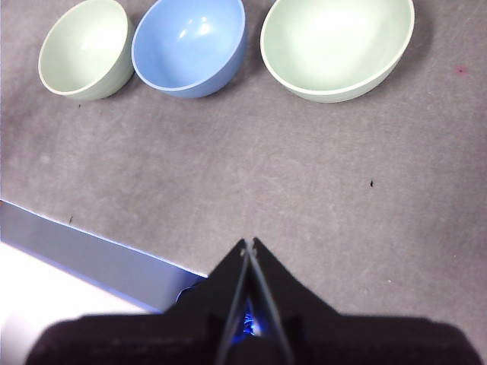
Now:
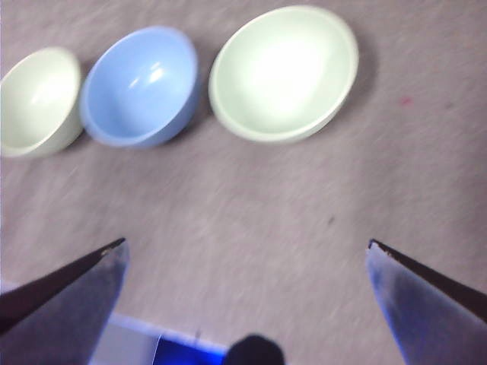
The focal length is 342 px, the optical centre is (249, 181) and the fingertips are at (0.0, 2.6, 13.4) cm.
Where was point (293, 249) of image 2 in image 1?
[329, 208]
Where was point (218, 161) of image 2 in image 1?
[260, 118]
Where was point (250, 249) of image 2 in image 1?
[286, 204]
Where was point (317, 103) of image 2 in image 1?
[367, 66]
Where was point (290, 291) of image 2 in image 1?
[323, 246]
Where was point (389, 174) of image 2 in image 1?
[437, 142]
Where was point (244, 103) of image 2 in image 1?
[290, 62]
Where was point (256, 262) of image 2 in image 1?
[292, 217]
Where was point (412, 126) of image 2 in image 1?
[466, 96]
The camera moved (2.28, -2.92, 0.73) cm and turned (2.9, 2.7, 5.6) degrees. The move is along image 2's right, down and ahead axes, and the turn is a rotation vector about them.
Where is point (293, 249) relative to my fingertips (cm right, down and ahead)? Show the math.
In image 1: (329, 208)
Lens distortion: small
Without the rotation = (329, 208) rotated by (-2.9, -2.7, -5.6) degrees = (316, 218)
Disparity in y = 218 - 249 = -31 px
Pixels from centre = 218 - 181 = 37 px
Depth = (focal length * move down - pixels from centre * move ahead) / disparity = (342 * (-2.92) - 37 * 0.73) / (-31) = (-998.64 - 27.01) / (-31) = -1025.65 / (-31) = 33.1 cm
Right of the camera = (x - centre x) * depth / focal length = (293 - 249) * 33.1 / 342 = 4.3 cm
Down from the camera = (y - centre y) * depth / focal length = (249 - 181) * 33.1 / 342 = 6.6 cm
From the fingertips = (right, down, depth) - fingertips = (4.3, 6.6, 33.1) - (0.0, 2.6, 13.4) = (4.3, 4.0, 19.7) cm
Between the fingers? no
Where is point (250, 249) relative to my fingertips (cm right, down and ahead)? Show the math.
In image 1: (286, 204)
Lens distortion: small
Without the rotation = (286, 204) rotated by (-2.9, -2.7, -5.6) degrees = (273, 218)
Disparity in y = 218 - 249 = -31 px
Pixels from centre = 218 - 181 = 37 px
Depth = (focal length * move down - pixels from centre * move ahead) / disparity = (342 * (-2.92) - 37 * 0.73) / (-31) = (-998.64 - 27.01) / (-31) = -1025.65 / (-31) = 33.1 cm
Right of the camera = (x - centre x) * depth / focal length = (250 - 249) * 33.1 / 342 = 0.1 cm
Down from the camera = (y - centre y) * depth / focal length = (249 - 181) * 33.1 / 342 = 6.6 cm
From the fingertips = (right, down, depth) - fingertips = (0.1, 6.6, 33.1) - (0.0, 2.6, 13.4) = (0.1, 4.0, 19.7) cm
Between the fingers? no
